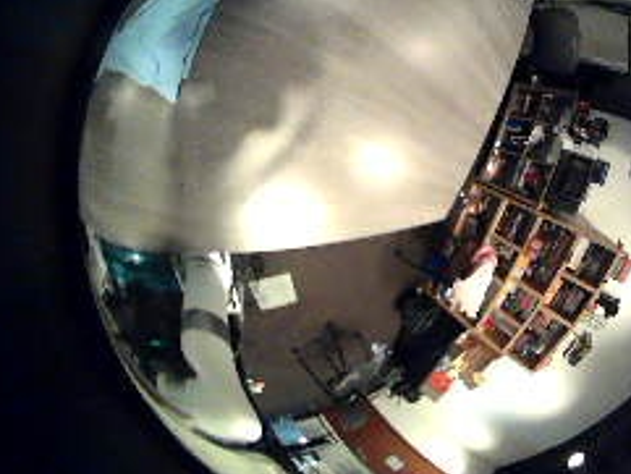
Operator: Looking at this photo, would you say point (540, 129) is nearer to the camera than point (572, 176)? Write 1 for yes and 0 for no.
Robot: 0
Operator: What's the camera depth reading for point (414, 45) in cm?
Robot: In camera coordinates, point (414, 45) has a depth of 19.8 centimeters.
Operator: is point (556, 92) closer than 20 centimeters to the camera
Write 1 for yes and 0 for no.
Robot: 0
Operator: What distance separates point (543, 271) from point (540, 129) in cm?
Robot: Going straight from point (543, 271) to point (540, 129) covers 139.7 centimeters.
